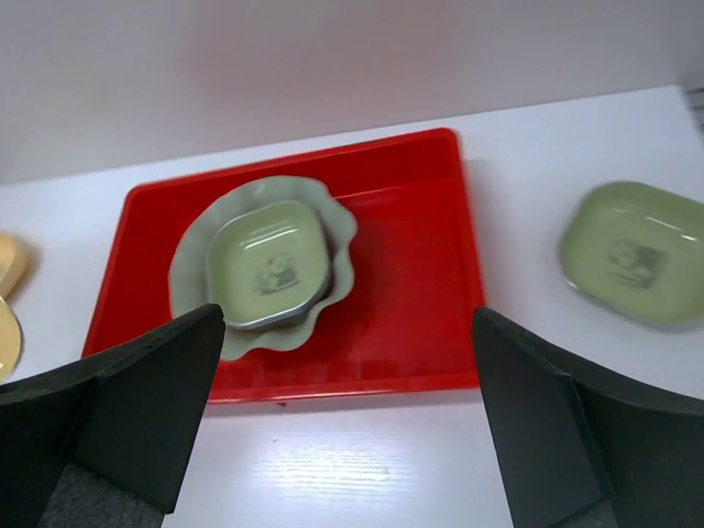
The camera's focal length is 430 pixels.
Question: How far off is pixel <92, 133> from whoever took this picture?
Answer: 64.6 centimetres.

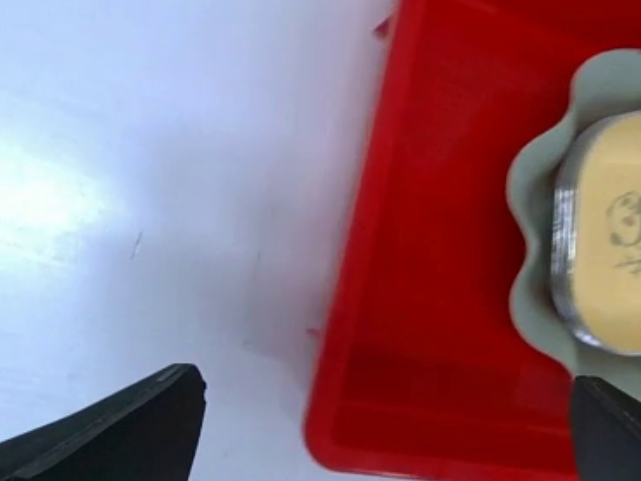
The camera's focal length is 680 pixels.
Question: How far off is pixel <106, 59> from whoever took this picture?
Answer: 37.4 centimetres.

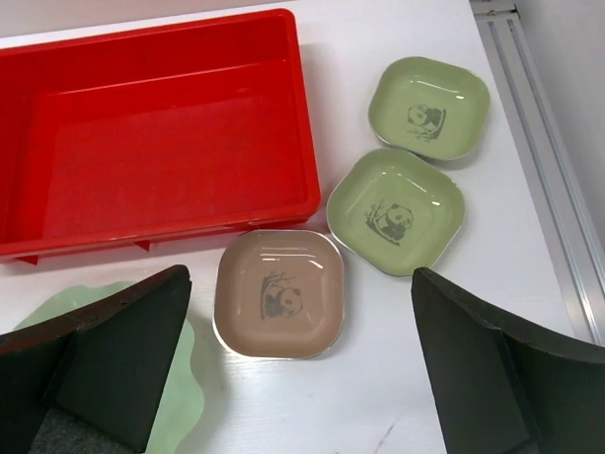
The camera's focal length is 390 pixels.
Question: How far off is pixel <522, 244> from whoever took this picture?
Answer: 45.8 centimetres.

